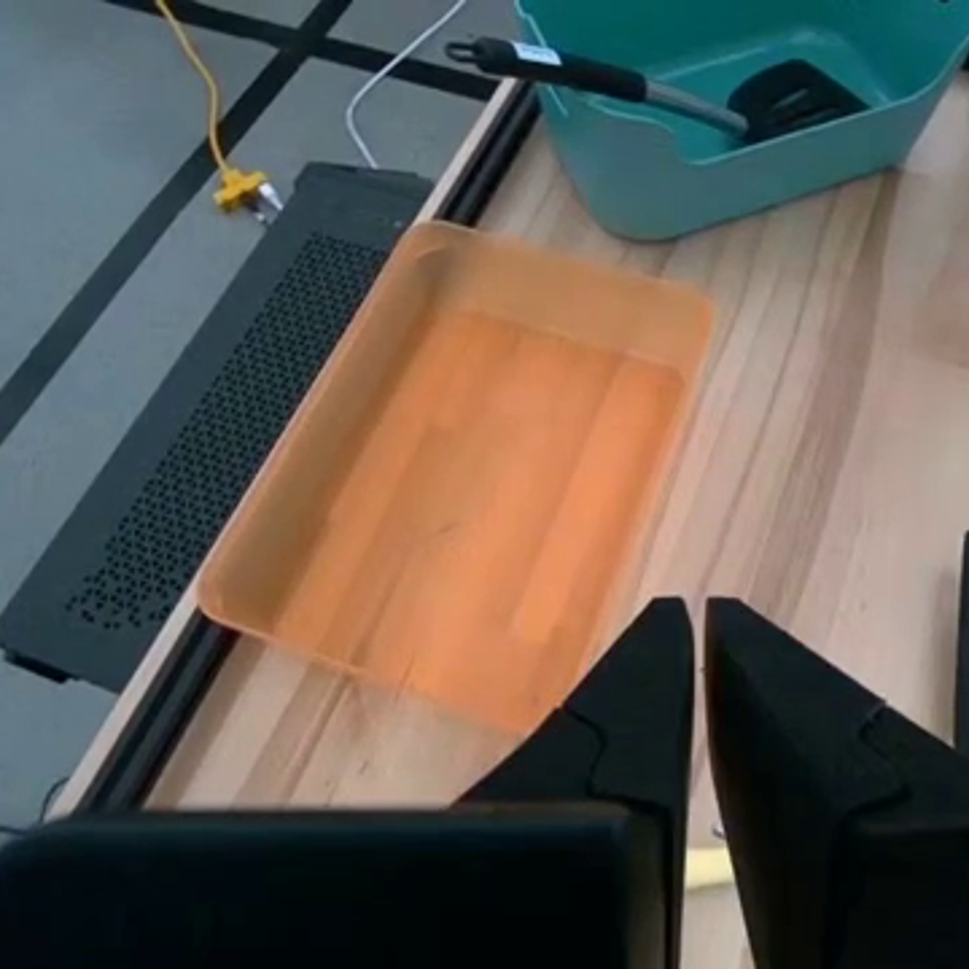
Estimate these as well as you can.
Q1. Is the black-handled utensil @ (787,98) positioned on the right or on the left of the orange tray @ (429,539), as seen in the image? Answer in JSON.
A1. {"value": "right"}

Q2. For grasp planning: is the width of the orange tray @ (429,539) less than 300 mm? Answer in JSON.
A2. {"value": true}

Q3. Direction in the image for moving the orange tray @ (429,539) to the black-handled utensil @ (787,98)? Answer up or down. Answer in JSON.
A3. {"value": "up"}

